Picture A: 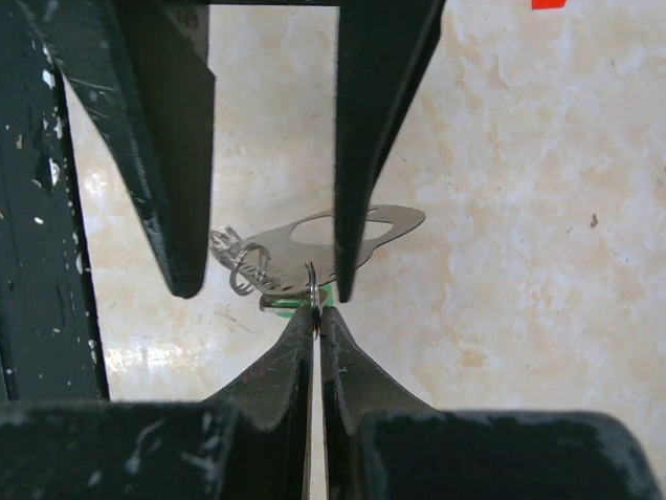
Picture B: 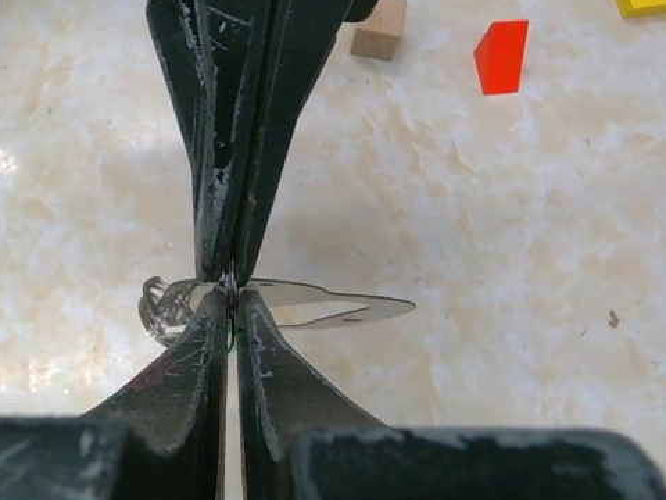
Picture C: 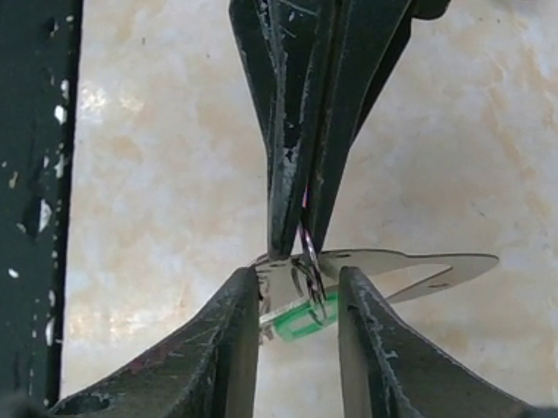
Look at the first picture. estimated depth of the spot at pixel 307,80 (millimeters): 320
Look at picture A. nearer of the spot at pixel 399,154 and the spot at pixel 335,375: spot at pixel 335,375
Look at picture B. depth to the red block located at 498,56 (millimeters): 414
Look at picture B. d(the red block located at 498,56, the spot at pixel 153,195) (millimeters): 248
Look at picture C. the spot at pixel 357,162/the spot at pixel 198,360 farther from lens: spot at pixel 357,162
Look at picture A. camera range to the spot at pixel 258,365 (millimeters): 92
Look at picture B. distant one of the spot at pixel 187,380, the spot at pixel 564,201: spot at pixel 564,201
